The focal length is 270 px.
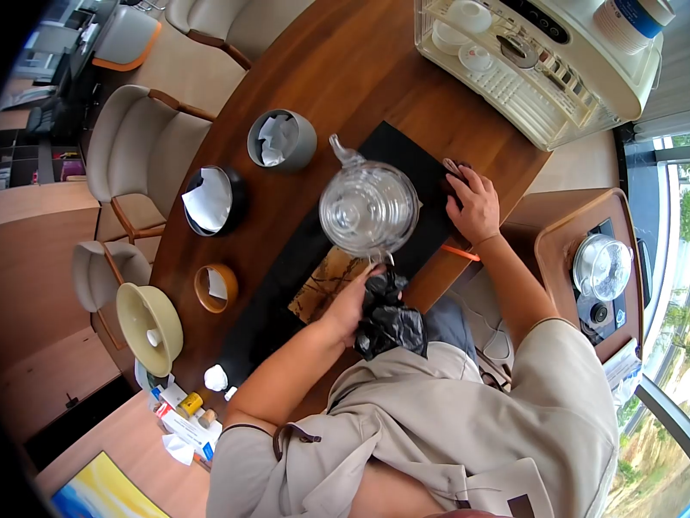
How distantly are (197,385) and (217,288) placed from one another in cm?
54.4

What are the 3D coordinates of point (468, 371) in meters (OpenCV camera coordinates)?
(0.236, 0.223, 0.448)

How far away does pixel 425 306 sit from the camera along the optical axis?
22.52 inches

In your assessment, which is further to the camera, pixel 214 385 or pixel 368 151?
pixel 214 385

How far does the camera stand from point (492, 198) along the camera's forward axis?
1.388 feet

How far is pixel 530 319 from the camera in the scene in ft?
1.022

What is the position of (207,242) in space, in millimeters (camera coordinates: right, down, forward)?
(-401, -46, 699)

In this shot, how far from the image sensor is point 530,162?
45.9cm

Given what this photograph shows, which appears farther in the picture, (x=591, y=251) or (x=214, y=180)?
(x=214, y=180)

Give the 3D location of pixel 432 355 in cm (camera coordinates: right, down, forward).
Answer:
(16.7, 19.0, 47.6)

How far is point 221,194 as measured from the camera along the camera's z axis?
2.151 feet

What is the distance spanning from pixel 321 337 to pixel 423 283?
0.967 ft

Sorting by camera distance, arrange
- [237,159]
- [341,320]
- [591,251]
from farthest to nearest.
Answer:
1. [237,159]
2. [591,251]
3. [341,320]

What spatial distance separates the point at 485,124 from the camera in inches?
18.31

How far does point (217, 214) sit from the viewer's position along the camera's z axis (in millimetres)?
644

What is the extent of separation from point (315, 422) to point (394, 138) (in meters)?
0.514

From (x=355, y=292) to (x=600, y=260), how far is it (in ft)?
1.963

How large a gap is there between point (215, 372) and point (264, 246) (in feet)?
1.505

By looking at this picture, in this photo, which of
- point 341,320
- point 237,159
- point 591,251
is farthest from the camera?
point 237,159

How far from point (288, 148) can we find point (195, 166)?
0.348m

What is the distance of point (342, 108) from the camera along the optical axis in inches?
21.43

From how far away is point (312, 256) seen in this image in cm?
59.5
